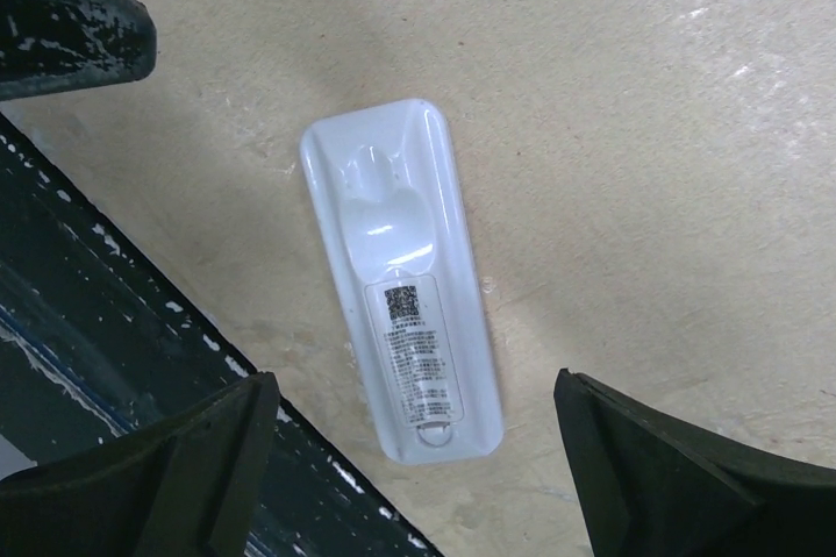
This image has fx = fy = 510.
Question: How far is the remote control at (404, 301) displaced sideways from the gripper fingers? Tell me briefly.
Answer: Maybe 0.4cm left.

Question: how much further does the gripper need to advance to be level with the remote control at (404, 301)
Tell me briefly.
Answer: I'd say 2.9cm.

